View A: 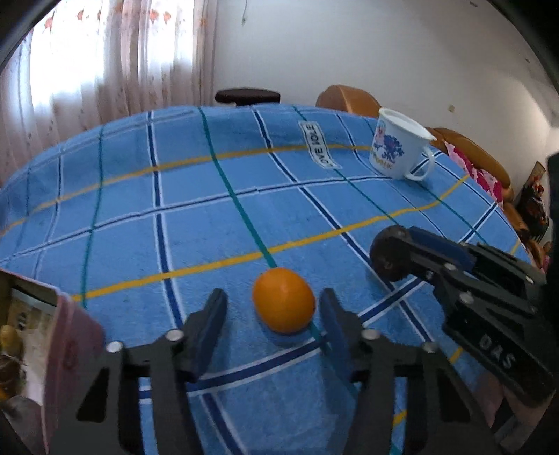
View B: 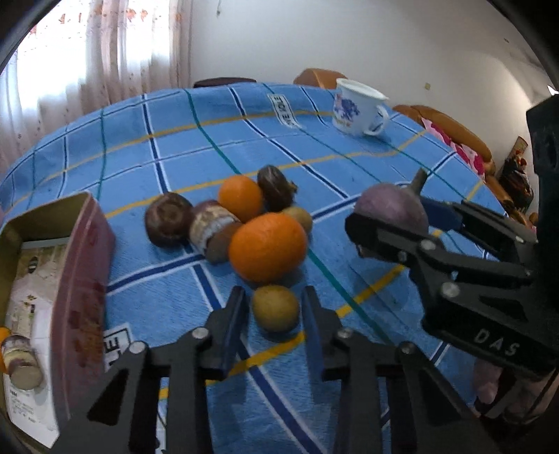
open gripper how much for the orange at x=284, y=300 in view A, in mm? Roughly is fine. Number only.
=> 40
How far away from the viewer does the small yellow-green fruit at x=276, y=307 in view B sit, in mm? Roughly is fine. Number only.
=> 106
